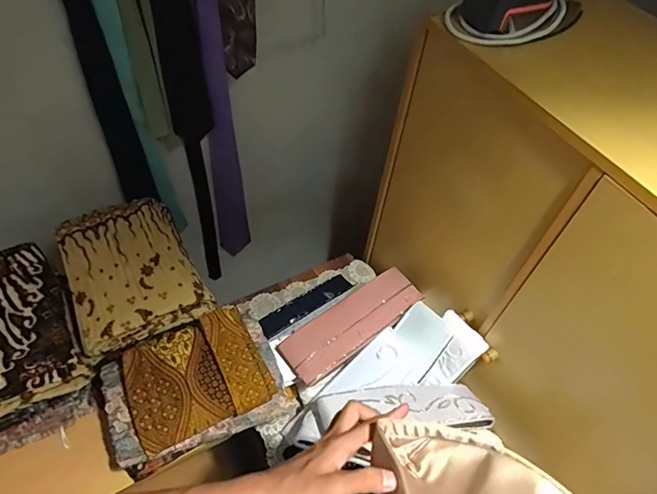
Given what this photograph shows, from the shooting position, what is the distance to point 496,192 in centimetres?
78.3

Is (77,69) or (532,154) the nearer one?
(532,154)

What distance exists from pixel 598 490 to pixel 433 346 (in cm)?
32.6

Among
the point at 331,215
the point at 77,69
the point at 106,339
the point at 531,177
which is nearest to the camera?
the point at 106,339

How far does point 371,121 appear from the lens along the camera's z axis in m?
1.14

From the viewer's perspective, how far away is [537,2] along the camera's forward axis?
2.223ft

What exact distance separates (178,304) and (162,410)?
6.13 inches

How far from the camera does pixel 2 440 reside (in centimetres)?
67.6

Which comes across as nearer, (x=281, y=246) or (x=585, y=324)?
(x=585, y=324)

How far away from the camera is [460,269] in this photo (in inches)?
35.25

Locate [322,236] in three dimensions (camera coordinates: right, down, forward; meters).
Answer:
(-0.019, -0.031, 1.330)

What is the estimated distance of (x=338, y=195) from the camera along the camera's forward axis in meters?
1.27

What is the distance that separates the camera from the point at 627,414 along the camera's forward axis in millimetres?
705

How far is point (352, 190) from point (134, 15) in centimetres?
67.7

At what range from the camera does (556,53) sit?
0.67 meters

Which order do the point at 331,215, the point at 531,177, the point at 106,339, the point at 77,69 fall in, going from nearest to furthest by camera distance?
the point at 106,339 → the point at 531,177 → the point at 77,69 → the point at 331,215

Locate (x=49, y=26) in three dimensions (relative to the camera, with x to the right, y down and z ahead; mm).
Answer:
(-500, -395, 800)

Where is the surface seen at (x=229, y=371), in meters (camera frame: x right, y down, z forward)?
(-0.152, 0.190, 0.688)

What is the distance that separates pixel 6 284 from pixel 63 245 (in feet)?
0.33

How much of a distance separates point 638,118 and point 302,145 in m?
0.70

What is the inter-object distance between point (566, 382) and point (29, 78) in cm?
112.4

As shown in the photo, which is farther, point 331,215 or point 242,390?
point 331,215

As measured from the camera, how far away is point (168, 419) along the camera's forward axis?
643 millimetres
